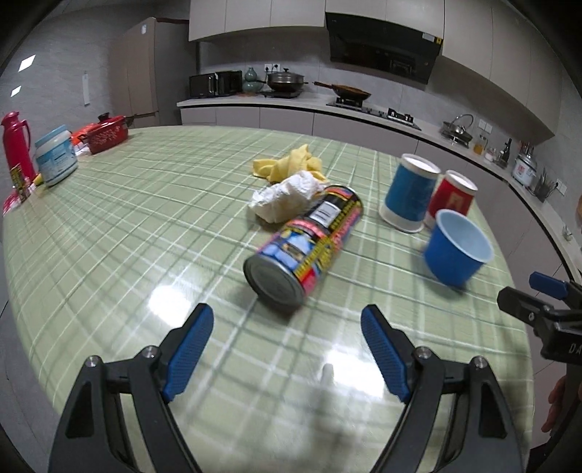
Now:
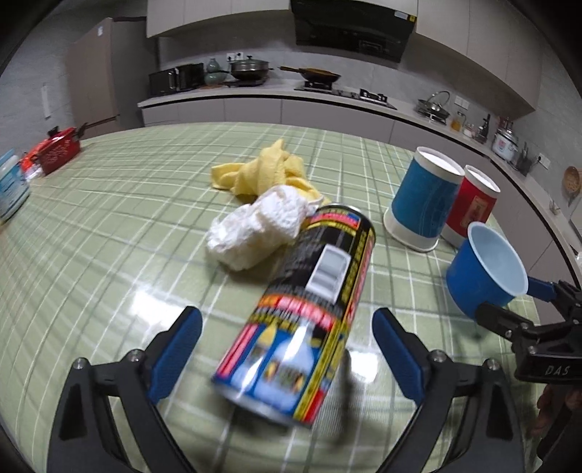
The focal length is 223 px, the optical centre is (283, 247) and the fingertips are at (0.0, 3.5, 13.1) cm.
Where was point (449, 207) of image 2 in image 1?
[426, 198]
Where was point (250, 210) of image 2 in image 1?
[281, 183]
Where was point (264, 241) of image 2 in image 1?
[289, 202]
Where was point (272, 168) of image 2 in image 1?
[298, 162]
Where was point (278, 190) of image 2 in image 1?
[300, 173]
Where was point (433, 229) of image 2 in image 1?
[414, 214]
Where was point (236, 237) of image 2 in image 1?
[272, 197]
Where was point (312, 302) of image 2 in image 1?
[311, 224]
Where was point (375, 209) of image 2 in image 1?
[374, 201]
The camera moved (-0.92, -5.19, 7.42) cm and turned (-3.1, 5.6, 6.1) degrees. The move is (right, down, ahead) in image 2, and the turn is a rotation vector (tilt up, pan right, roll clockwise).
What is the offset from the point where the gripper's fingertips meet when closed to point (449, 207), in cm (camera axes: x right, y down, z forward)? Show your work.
In image 1: (426, 198)
Lens distortion: too large to triangulate
Depth ~ 15.8 cm
Right of the camera ~ 15.0 cm
Down from the camera ~ -3.7 cm
Offset = (right, down, depth) - fingertips = (15.0, -3.7, 15.8) - (0.0, 3.5, 13.1) = (15.0, -7.2, 2.7) cm
If I closed now, would that point be between the fingertips? no
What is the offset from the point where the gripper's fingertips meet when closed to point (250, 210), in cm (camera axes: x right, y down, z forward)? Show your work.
In image 1: (281, 183)
Lens distortion: small
Without the rotation = (281, 183) rotated by (3.1, -5.6, -6.1) degrees = (251, 171)
Shift in y = 171 - 210 = -39 px
Pixels from centre = 171 - 247 = -76 px
Depth = (focal length * move down - pixels from centre * move ahead) / shift = (223 * (-5.19) - (-76) * 7.42) / (-39) = (-1157.37 - (-563.92)) / (-39) = -593.45 / (-39) = 15.2 cm
Right of the camera = (x - centre x) * depth / focal length = (250 - 283) * 15.2 / 223 = -2.2 cm
Down from the camera = (y - centre y) * depth / focal length = (210 - 247) * 15.2 / 223 = -2.5 cm
Offset = (right, down, depth) - fingertips = (-2.2, -2.5, 15.2) - (0.0, 3.5, 13.1) = (-2.2, -6.0, 2.1) cm
If I closed now, would that point be between the fingertips? no
